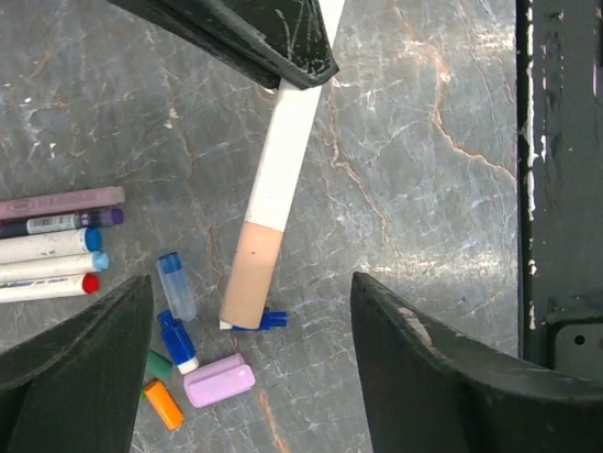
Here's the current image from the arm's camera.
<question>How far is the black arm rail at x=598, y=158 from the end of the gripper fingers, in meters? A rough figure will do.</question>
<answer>0.26 metres</answer>
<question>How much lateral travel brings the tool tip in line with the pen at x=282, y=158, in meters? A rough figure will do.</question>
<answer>right 0.01 metres</answer>
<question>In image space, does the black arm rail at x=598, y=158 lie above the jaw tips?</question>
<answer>yes</answer>
